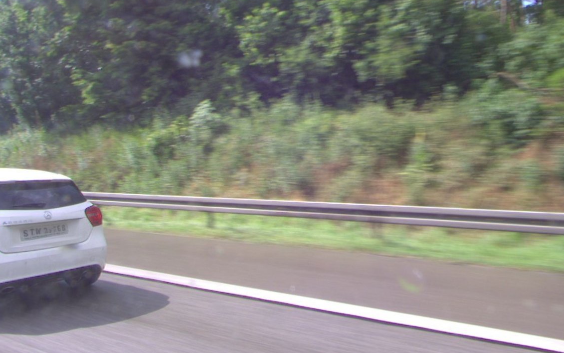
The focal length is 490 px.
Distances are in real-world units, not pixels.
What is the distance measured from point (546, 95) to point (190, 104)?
42.4 ft

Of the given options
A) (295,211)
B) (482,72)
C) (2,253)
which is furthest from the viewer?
(482,72)

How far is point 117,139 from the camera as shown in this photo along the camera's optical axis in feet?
67.4

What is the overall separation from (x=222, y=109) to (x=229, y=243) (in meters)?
11.1

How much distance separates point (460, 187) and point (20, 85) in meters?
28.0

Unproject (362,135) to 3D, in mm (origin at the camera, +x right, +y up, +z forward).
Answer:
(2170, 1060, 13008)

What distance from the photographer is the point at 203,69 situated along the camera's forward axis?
20673 millimetres

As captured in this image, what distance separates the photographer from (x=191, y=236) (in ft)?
33.6

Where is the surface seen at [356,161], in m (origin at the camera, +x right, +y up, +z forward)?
(2.02, 0.40, 13.08)

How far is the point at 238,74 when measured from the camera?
62.4 ft

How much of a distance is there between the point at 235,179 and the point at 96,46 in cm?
1431

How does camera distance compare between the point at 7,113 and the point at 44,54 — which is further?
the point at 7,113

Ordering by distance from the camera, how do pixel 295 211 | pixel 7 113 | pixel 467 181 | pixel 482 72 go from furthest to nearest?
pixel 7 113
pixel 482 72
pixel 467 181
pixel 295 211

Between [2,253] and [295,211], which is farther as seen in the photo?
[295,211]

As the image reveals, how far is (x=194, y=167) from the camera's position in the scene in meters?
16.1

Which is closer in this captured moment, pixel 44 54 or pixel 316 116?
pixel 316 116

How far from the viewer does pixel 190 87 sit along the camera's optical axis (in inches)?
851

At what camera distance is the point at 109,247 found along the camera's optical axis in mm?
5301

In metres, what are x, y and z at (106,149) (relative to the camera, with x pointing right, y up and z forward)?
(-6.99, 1.05, 20.05)

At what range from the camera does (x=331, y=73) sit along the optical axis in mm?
17286

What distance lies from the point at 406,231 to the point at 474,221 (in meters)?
3.12

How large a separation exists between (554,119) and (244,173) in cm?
841

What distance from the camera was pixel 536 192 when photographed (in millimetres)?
9999
